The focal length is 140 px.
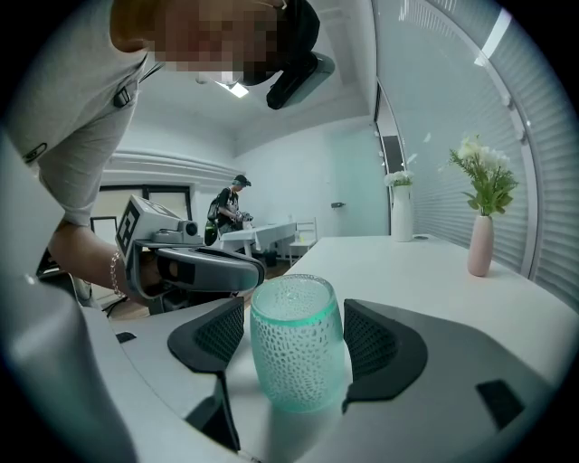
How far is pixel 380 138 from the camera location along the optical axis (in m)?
1.694

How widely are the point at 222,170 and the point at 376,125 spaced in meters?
3.008

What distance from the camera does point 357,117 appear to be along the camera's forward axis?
1.768m

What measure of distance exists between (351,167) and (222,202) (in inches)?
83.62

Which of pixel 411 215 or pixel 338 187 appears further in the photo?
pixel 338 187

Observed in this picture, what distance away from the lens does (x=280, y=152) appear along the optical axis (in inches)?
99.48

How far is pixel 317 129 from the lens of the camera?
2.127m

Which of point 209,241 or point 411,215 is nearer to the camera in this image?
point 411,215

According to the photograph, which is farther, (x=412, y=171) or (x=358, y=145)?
(x=358, y=145)

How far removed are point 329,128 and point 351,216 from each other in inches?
63.12

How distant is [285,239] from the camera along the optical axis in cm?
239.2

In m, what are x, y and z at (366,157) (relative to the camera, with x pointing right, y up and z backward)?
(1.210, 1.204, -1.870)

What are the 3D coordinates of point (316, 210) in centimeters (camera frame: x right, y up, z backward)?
(45.3, 41.1, -243.1)

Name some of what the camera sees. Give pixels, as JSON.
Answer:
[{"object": "slatted glass wall", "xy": [516, 99]}, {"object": "pink vase", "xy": [481, 246]}, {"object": "teal dimpled cup", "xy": [296, 354]}]

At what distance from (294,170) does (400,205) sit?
7.483 feet

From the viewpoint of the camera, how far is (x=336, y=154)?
81.81 inches

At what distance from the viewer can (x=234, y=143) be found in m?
3.019

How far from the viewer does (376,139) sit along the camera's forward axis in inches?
68.08
